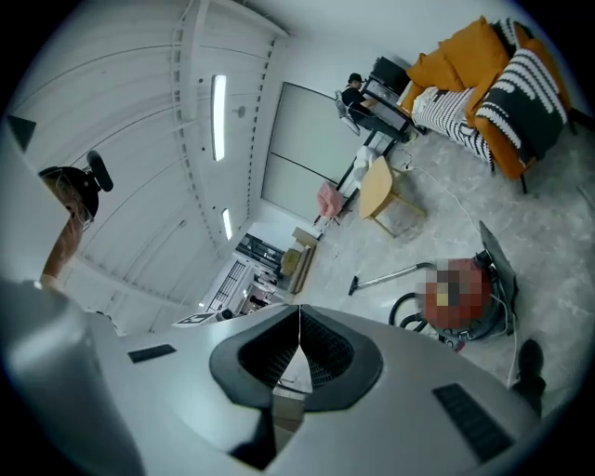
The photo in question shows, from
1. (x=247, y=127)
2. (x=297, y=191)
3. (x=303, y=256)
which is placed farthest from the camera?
(x=303, y=256)

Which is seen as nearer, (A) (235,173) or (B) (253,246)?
(A) (235,173)

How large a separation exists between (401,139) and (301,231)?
13.358 ft

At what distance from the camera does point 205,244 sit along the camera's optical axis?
3251mm

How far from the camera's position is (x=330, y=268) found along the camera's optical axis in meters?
2.852

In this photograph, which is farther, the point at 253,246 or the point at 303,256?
the point at 253,246

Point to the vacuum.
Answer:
(460,289)

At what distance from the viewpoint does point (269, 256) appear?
23.638 feet

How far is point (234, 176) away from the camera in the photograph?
10.153ft

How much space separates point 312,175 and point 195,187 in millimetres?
2766

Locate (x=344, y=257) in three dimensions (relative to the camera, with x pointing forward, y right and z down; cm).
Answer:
(243.6, 82.2, 29.3)

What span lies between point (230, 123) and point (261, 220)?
12.816ft

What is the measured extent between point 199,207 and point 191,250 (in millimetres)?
1015

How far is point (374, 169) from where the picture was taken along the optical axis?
1.540m

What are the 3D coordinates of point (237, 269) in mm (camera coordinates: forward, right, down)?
(7330, -3337, 1568)

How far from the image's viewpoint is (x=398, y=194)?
105.8 cm

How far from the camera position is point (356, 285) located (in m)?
1.625

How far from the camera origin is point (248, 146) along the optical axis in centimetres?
295.0
